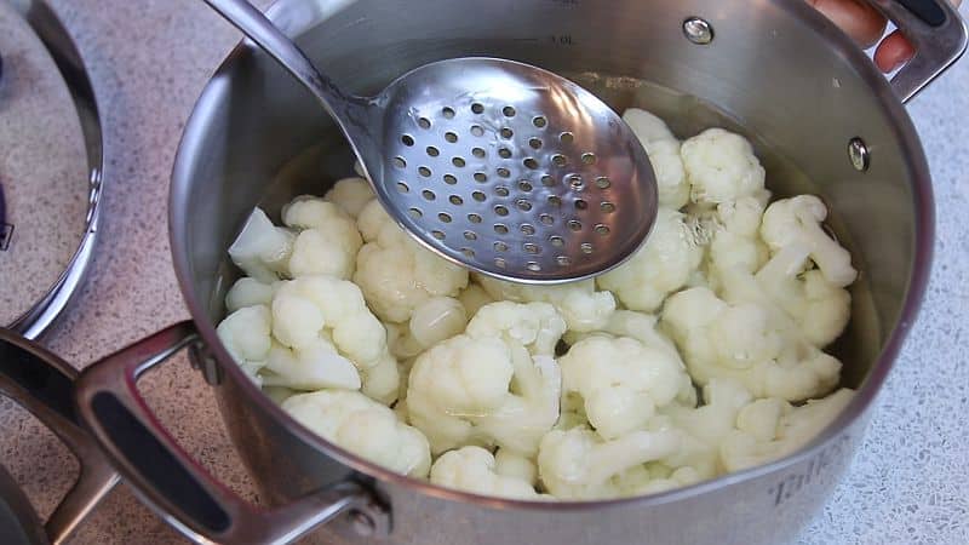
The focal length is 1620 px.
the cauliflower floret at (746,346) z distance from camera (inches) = 20
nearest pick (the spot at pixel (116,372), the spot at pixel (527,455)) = spot at pixel (116,372)
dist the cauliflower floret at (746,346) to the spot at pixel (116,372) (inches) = 8
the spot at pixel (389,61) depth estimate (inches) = 22
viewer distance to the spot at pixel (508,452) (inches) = 20
